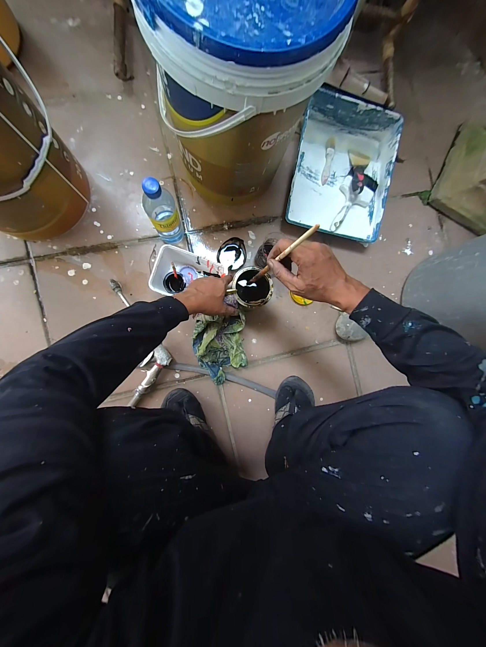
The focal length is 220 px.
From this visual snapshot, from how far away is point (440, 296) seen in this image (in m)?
0.560

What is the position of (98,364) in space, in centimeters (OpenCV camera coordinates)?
(-17.3, 4.9, 26.7)

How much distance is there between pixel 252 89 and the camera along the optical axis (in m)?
0.305

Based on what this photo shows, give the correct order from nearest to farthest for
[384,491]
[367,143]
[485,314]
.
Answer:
[384,491] < [485,314] < [367,143]

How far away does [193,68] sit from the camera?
294 mm

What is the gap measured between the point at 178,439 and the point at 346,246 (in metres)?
0.691

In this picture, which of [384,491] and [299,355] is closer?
[384,491]

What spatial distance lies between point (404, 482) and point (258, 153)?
1.882ft

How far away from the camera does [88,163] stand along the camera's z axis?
0.591 meters

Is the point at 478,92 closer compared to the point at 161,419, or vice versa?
the point at 161,419

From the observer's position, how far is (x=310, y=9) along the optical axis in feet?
0.952

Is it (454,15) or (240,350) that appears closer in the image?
(240,350)

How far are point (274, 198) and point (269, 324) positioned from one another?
37.6 centimetres

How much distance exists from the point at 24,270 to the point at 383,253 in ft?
3.323

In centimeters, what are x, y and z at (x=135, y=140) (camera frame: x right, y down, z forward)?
(-29.5, -50.3, 61.0)

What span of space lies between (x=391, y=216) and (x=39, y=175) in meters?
0.885

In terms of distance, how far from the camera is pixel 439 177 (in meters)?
0.704

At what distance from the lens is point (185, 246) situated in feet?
2.064

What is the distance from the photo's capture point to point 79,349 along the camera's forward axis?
26.3 centimetres

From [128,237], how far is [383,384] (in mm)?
827

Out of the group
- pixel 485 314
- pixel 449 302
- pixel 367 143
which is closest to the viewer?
pixel 485 314

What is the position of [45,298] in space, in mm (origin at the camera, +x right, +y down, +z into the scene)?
(-518, -66, 583)

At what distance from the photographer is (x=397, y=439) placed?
26.2 cm
